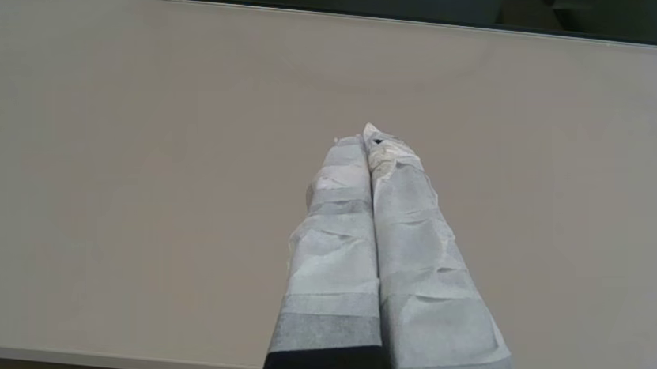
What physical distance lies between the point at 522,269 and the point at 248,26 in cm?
23.7

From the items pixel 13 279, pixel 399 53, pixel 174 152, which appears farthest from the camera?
pixel 399 53

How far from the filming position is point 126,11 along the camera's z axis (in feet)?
1.174

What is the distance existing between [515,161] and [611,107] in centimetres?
8.7

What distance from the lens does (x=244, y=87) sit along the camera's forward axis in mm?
317

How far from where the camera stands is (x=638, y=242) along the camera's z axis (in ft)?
0.862

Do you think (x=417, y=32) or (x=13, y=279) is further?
(x=417, y=32)

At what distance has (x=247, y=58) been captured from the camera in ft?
1.093

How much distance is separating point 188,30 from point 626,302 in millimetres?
307

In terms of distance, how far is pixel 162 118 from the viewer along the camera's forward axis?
0.299m

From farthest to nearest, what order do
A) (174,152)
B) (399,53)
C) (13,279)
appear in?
(399,53) → (174,152) → (13,279)

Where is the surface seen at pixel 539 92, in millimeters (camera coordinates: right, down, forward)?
(136, -60, 326)

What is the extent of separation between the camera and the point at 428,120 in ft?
1.007

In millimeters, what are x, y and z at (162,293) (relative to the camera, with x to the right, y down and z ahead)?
(-77, 50, 236)

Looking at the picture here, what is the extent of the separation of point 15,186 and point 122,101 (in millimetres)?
77

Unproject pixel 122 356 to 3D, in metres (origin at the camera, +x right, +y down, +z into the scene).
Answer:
(-0.089, 0.074, 0.219)

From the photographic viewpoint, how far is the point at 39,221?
0.839ft

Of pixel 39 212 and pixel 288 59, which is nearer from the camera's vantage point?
pixel 39 212

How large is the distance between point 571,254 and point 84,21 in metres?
0.340

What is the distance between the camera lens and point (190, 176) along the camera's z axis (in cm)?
27.5

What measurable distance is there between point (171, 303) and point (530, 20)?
312 millimetres

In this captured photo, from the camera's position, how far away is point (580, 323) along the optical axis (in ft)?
0.774

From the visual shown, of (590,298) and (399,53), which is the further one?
(399,53)
